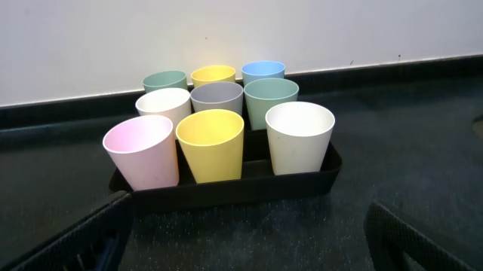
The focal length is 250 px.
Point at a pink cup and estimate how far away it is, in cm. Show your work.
Position in the image: (142, 153)
Edge pixels: (110, 156), (176, 148)
Size in pixels = √((176 - 110)² + (156 - 148)²) = 66 px
Physical size ≈ 7.1 cm
Distance from the camera = focal length × physical size / size in pixels = 250 × 7.1 / 66 = 26.9 cm
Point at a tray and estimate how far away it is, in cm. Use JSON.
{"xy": [226, 191], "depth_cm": 28.1}
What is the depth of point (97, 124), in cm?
50.5
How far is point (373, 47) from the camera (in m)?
0.539
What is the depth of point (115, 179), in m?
0.302
